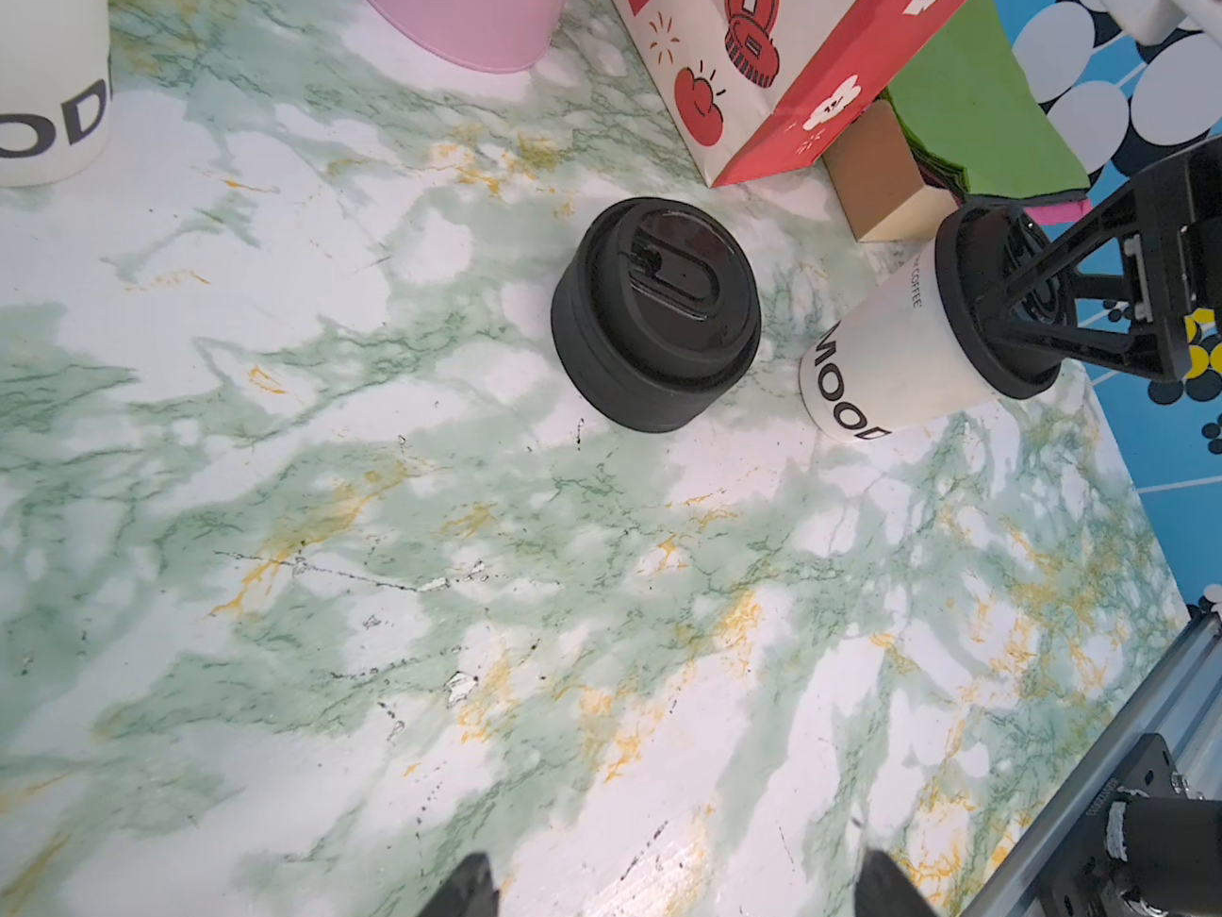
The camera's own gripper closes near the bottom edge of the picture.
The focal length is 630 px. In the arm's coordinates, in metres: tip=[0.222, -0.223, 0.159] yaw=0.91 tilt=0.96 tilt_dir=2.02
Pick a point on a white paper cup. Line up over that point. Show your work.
White paper cup: at (888, 375)
Where the gripper would land: (426, 825)
Error right in the image ≈ 0.184 m
Error up in the image ≈ 0.189 m
Image right, in the arm's axes = (cos(yaw), sin(yaw)) = (cos(0.91), sin(0.91)) = (0.614, 0.790)
Image up, in the arm's axes = (-sin(yaw), cos(yaw)) = (-0.790, 0.614)
Move = error right × image right + error up × image up = 0.184 × (0.614, 0.790) + 0.189 × (-0.790, 0.614) = (-0.036, 0.261) m
New position = tip + move = (0.222, -0.223) + (-0.036, 0.261) = (0.186, 0.038) m
Distance to move = √((-0.036)² + 0.261²) = 0.263 m
Already lined up (within 0.02 m)? 0.263 ≥ 0.02, so no
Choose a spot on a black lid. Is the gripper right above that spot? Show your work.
Black lid: at (655, 299)
Where the gripper would land: (426, 825)
Error right in the image ≈ 0.054 m
Error up in the image ≈ 0.184 m
Image right, in the arm's axes = (cos(yaw), sin(yaw)) = (cos(0.91), sin(0.91)) = (0.614, 0.790)
Image up, in the arm's axes = (-sin(yaw), cos(yaw)) = (-0.790, 0.614)
Move = error right × image right + error up × image up = 0.054 × (0.614, 0.790) + 0.184 × (-0.790, 0.614) = (-0.112, 0.156) m
New position = tip + move = (0.222, -0.223) + (-0.112, 0.156) = (0.110, -0.067) m
Distance to move = √((-0.112)² + 0.156²) = 0.192 m
Lined up (within 0.02 m)? 0.192 ≥ 0.02, so no
